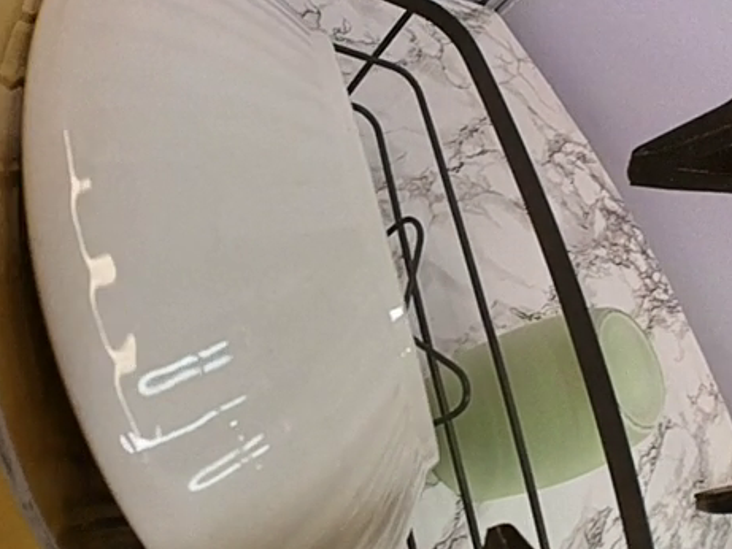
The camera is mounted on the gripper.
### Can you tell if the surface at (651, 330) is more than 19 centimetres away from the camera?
Yes.

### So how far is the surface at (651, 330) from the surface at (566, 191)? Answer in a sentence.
The real-world distance between the surface at (651, 330) and the surface at (566, 191) is approximately 15.6 centimetres.

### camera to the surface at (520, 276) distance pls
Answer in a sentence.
Along the camera's viewing axis, the surface at (520, 276) is 36.8 centimetres out.

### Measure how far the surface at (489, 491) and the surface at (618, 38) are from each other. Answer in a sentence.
The direct distance between the surface at (489, 491) and the surface at (618, 38) works out to 53.7 centimetres.

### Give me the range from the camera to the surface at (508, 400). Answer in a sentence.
In camera coordinates, the surface at (508, 400) has a depth of 19.2 centimetres.

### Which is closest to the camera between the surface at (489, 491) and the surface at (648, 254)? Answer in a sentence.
The nearer to the camera, of the surface at (489, 491) and the surface at (648, 254), is the surface at (489, 491).

